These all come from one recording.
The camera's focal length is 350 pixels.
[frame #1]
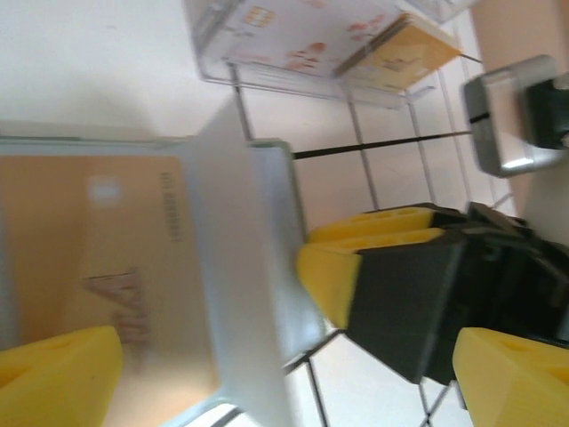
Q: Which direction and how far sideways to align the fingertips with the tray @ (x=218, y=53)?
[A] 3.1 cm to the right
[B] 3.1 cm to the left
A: B
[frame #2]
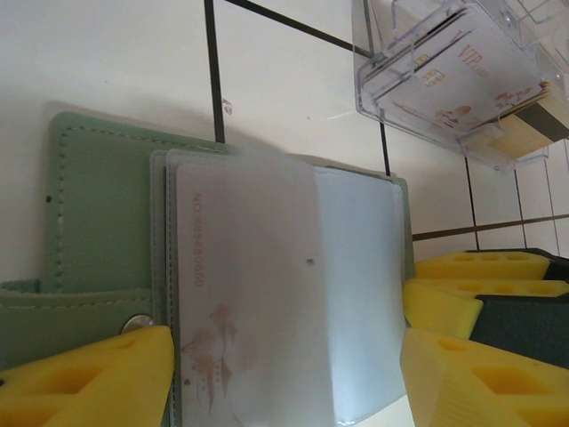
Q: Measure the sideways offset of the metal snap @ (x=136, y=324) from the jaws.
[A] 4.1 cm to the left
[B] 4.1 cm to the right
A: A
